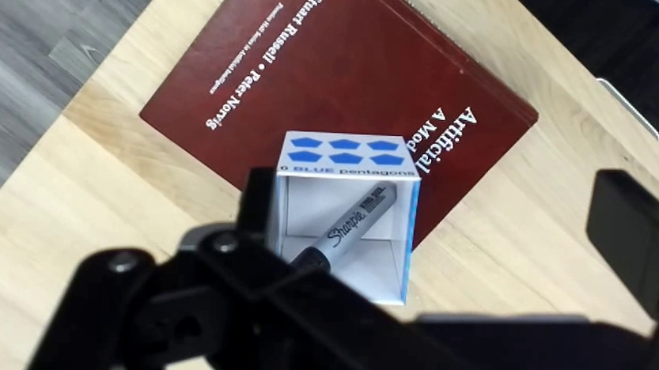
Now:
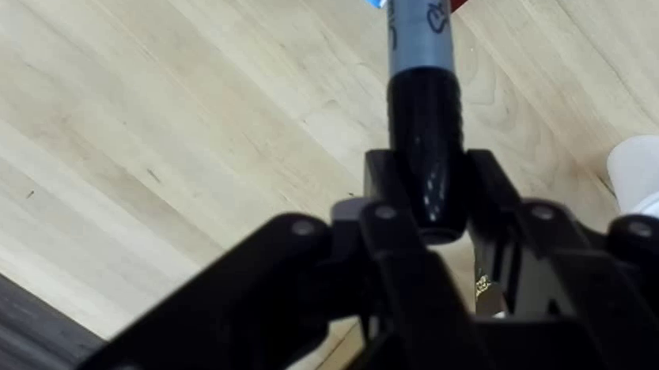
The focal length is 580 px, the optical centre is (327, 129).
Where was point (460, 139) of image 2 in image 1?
moved
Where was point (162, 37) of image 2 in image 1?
hidden
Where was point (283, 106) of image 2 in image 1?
hidden
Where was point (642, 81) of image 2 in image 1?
[573, 305]
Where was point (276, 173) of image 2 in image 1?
out of view
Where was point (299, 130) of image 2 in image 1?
out of view
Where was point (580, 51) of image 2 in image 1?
[511, 288]
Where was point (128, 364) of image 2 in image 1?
on the gripper
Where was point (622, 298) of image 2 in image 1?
on the gripper
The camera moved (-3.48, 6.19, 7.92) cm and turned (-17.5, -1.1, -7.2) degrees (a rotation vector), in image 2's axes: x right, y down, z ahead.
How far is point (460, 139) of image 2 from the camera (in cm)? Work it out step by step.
In image 1: it moved, so can't triangulate
Estimated depth ~ 17.2 cm
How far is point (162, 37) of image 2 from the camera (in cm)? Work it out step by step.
In image 1: hidden, so can't triangulate
Estimated depth ~ 48.6 cm
